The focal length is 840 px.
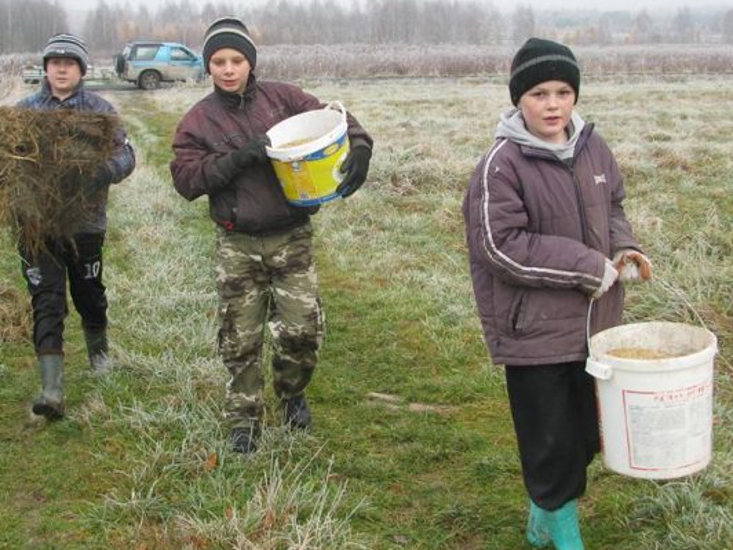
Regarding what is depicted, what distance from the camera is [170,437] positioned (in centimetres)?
402

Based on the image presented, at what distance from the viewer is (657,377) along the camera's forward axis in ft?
8.31

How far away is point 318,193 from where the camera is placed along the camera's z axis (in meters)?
3.56

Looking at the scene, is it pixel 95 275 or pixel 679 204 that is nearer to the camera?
pixel 95 275

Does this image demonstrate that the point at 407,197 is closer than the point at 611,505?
No

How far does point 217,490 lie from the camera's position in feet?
11.5

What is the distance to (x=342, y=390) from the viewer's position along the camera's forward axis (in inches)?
188

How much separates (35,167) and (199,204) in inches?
216

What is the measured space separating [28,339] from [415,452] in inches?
116

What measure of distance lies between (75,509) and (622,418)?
2273mm

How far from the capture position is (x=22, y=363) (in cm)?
521

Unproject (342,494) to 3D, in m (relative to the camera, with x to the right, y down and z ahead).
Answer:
(-0.10, 0.91, 3.54)

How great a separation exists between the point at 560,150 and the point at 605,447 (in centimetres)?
97

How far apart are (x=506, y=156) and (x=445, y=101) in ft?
60.9

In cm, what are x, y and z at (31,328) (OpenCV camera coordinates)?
(-228, 36, 571)

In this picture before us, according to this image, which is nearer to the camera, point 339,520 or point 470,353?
point 339,520

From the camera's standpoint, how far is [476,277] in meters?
2.85

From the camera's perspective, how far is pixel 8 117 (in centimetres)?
410

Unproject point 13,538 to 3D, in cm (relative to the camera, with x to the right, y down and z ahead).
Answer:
(-141, 105, 340)

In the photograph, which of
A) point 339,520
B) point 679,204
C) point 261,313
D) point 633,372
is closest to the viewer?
point 633,372

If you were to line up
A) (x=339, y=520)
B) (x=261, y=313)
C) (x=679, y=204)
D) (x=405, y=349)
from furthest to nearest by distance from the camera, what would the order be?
(x=679, y=204)
(x=405, y=349)
(x=261, y=313)
(x=339, y=520)

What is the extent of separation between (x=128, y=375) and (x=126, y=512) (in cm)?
147

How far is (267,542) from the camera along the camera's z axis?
3.07 meters
